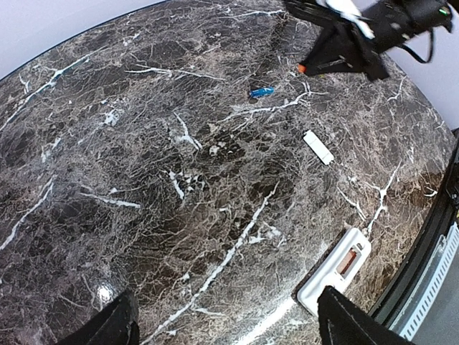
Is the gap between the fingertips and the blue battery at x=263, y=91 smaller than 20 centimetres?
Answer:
nope
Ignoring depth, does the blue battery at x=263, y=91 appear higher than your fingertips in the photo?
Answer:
yep
